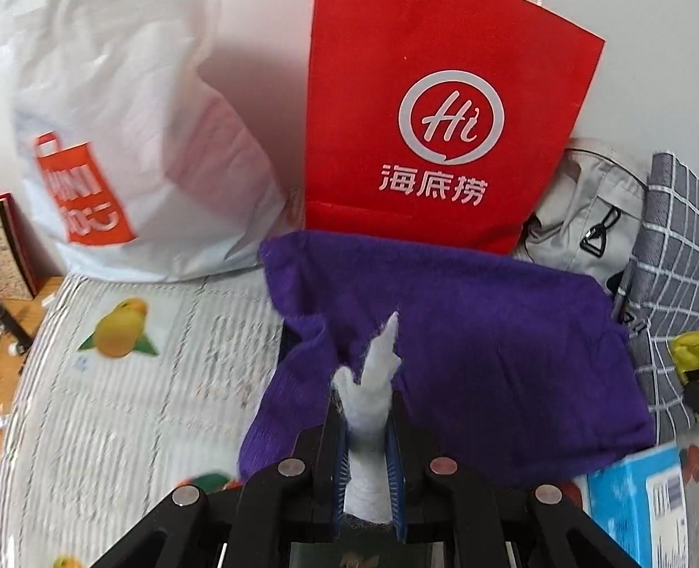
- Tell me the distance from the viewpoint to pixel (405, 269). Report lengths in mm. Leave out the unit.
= 316
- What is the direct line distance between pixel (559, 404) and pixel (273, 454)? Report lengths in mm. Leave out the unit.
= 242
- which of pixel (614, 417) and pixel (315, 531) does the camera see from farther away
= pixel (614, 417)
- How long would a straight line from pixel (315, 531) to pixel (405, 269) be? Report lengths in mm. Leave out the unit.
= 273
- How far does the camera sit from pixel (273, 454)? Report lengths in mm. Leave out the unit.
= 177
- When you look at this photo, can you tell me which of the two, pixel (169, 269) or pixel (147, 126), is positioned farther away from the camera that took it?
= pixel (169, 269)
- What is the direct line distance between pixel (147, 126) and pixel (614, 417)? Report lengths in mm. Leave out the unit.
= 428
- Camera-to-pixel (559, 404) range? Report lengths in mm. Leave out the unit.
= 248
